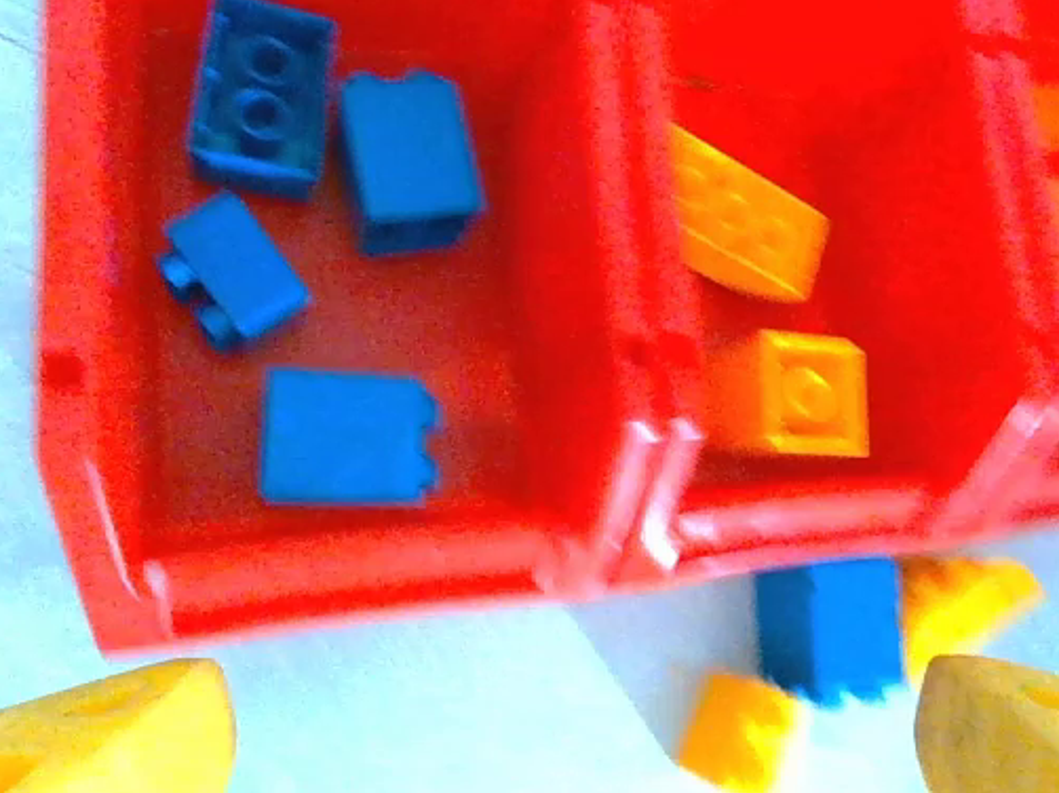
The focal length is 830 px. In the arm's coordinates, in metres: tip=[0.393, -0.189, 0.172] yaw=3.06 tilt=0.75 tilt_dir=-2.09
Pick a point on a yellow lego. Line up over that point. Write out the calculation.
Yellow lego: pixel (754, 239)
Where the gripper would land: (368, 626)
Error right in the image: about 0.112 m
Error up in the image: about 0.118 m
Image right, in the arm's axes = (cos(yaw), sin(yaw)) = (cos(3.06), sin(3.06)) = (-0.997, 0.082)
Image up, in the arm's axes = (-sin(yaw), cos(yaw)) = (-0.082, -0.997)
Move = error right * image right + error up * image up = 0.112 * (-0.997, 0.082) + 0.118 * (-0.082, -0.997) = (-0.121, -0.108) m
Goal = tip + move = (0.393, -0.189) + (-0.121, -0.108) = (0.272, -0.297) m
Distance to move = sqrt((-0.121)^2 + (-0.108)^2) = 0.162 m
Lined up before the move (within 0.02 m)? 0.162 >= 0.02, so no
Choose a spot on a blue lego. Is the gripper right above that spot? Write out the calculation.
Blue lego: pixel (256, 125)
Where the gripper would land: (368, 626)
Error right in the image: about -0.040 m
Error up in the image: about 0.134 m
Image right, in the arm's axes = (cos(yaw), sin(yaw)) = (cos(3.06), sin(3.06)) = (-0.997, 0.082)
Image up, in the arm's axes = (-sin(yaw), cos(yaw)) = (-0.082, -0.997)
Move = error right * image right + error up * image up = -0.040 * (-0.997, 0.082) + 0.134 * (-0.082, -0.997) = (0.029, -0.137) m
Goal = tip + move = (0.393, -0.189) + (0.029, -0.137) = (0.422, -0.326) m
Distance to move = sqrt(0.029^2 + (-0.137)^2) = 0.140 m
Lined up (within 0.02 m)? 0.140 >= 0.02, so no
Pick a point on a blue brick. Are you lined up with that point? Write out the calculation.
Blue brick: pixel (347, 435)
Where the gripper would land: (368, 626)
Error right in the image: about -0.013 m
Error up in the image: about 0.047 m
Image right, in the arm's axes = (cos(yaw), sin(yaw)) = (cos(3.06), sin(3.06)) = (-0.997, 0.082)
Image up, in the arm's axes = (-sin(yaw), cos(yaw)) = (-0.082, -0.997)
Move = error right * image right + error up * image up = -0.013 * (-0.997, 0.082) + 0.047 * (-0.082, -0.997) = (0.009, -0.048) m
Goal = tip + move = (0.393, -0.189) + (0.009, -0.048) = (0.402, -0.237) m
Distance to move = sqrt(0.009^2 + (-0.048)^2) = 0.049 m
Lined up (within 0.02 m)? 0.049 >= 0.02, so no
